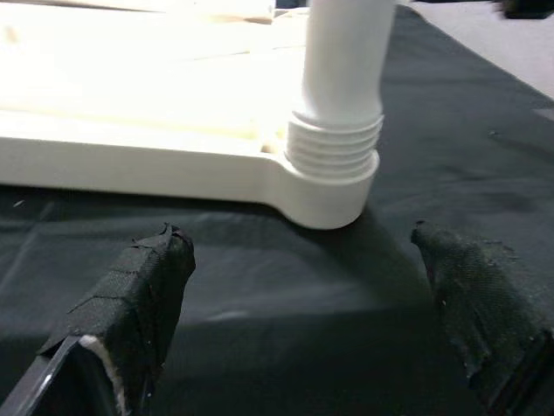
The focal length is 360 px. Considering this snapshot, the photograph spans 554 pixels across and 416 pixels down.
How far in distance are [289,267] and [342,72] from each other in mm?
102

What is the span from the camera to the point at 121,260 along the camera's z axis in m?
0.08

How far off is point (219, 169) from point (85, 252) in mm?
87

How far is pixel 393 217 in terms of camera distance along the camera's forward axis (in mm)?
228

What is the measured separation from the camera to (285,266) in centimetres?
19.3

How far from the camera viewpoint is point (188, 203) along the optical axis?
0.750 ft

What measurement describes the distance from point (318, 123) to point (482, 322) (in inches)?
4.88

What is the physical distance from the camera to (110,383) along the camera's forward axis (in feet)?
0.20

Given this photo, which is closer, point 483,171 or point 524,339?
point 524,339

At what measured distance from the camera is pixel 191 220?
21.7 centimetres

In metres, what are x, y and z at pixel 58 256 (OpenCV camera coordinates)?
(-0.119, 0.026, 0.193)

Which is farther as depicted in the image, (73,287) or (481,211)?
(481,211)

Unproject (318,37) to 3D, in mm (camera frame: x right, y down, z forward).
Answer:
(19, -76, 157)

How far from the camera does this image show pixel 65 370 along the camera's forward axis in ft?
0.18

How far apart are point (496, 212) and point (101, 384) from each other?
250 mm

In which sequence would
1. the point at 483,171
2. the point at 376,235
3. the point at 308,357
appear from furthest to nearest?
1. the point at 483,171
2. the point at 376,235
3. the point at 308,357

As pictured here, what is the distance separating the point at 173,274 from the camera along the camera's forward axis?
8.6cm

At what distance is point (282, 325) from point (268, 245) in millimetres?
51

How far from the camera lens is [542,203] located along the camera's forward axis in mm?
244

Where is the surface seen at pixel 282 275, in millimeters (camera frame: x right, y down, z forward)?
(3, 36, 189)

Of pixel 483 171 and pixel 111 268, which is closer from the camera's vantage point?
pixel 111 268

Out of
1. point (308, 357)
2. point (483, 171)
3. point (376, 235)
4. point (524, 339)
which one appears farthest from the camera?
point (483, 171)

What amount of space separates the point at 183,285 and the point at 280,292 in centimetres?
9.4
